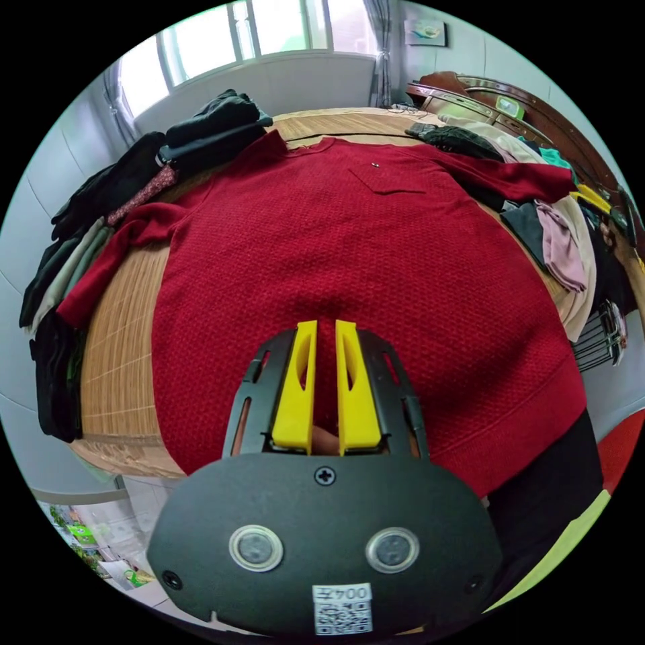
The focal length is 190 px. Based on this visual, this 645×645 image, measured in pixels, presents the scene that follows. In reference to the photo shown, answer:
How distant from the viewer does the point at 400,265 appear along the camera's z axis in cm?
25.0

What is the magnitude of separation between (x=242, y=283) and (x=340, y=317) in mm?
151

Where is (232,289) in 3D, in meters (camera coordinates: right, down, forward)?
(-0.134, -0.057, 0.251)

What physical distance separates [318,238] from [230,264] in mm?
148

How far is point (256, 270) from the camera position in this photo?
0.26 meters

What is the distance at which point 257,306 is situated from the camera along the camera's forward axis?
23.8 cm

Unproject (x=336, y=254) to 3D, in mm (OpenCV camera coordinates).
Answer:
(17, -108, 263)

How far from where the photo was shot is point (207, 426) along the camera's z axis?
0.18 m

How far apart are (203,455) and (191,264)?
30.6cm

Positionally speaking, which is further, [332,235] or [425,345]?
[332,235]

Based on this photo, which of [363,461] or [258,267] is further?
[258,267]

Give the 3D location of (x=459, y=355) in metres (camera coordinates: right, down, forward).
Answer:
(0.164, 0.033, 0.195)

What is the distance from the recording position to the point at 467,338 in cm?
20.1

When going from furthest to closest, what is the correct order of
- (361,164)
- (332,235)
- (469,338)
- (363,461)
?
(361,164)
(332,235)
(469,338)
(363,461)

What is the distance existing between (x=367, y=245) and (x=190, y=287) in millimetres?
291

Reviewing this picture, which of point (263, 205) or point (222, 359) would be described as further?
point (263, 205)

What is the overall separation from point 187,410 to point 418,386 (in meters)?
0.28

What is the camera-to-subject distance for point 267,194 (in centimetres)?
34.8

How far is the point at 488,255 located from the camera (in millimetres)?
252

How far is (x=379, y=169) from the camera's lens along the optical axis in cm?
36.8

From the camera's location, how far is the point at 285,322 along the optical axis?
22.7 cm

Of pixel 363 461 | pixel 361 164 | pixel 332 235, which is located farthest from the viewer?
pixel 361 164

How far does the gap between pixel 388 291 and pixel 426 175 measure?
40.8 centimetres
